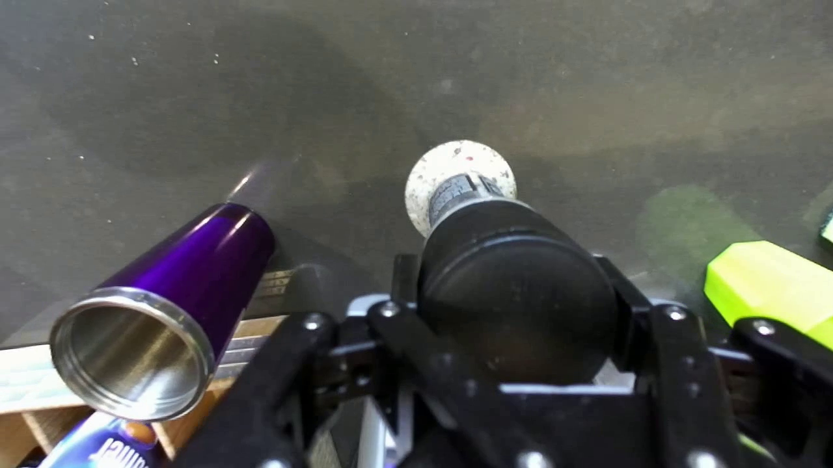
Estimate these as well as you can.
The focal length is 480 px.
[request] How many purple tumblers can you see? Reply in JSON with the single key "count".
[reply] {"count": 1}
[request] Depth-wise, which is further back, the thing at pixel (768, 279) or the purple tumbler at pixel (195, 279)?
[reply] The thing at pixel (768, 279).
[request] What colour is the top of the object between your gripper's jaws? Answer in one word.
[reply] Black
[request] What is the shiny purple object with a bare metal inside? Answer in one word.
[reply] Tumbler
[request] Whats the length of the purple tumbler at pixel (195, 279)
[metres]
[reply] 0.159 metres.
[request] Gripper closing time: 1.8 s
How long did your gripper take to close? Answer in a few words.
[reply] 1.8 seconds
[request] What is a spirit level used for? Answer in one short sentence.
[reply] It checks whether a surface is level or upright.
